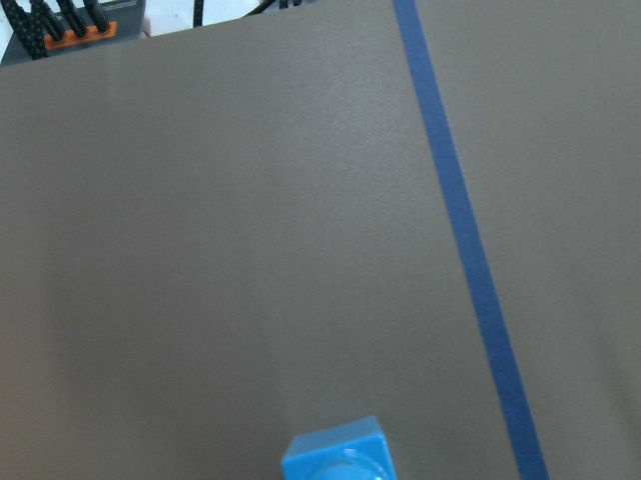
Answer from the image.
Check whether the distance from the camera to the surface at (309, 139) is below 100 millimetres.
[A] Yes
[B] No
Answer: [B] No
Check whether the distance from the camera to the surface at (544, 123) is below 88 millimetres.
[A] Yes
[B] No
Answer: [B] No
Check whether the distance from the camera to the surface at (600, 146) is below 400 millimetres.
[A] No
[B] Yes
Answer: [B] Yes
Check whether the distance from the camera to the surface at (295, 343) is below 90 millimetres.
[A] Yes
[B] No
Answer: [B] No
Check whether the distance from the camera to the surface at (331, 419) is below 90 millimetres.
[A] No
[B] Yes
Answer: [A] No
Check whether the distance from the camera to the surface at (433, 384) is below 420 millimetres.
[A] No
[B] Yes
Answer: [B] Yes
